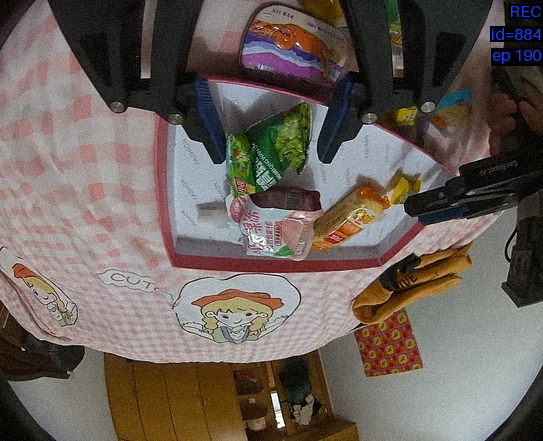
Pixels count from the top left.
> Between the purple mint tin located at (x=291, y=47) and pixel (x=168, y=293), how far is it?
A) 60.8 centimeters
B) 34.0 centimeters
B
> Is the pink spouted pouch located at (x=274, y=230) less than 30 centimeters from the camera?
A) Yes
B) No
A
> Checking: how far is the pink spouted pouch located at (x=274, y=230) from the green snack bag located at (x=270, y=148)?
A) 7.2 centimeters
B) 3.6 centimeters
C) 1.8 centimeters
A
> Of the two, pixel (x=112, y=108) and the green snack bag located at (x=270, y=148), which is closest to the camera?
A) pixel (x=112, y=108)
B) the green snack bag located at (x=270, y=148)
A
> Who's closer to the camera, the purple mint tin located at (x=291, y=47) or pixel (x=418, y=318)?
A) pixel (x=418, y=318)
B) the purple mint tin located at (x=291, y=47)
B
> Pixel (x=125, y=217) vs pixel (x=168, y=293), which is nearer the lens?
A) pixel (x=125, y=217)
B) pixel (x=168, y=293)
A
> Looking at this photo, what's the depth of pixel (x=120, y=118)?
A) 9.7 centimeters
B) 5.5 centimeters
A
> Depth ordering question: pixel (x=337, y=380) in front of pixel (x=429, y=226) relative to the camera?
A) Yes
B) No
B
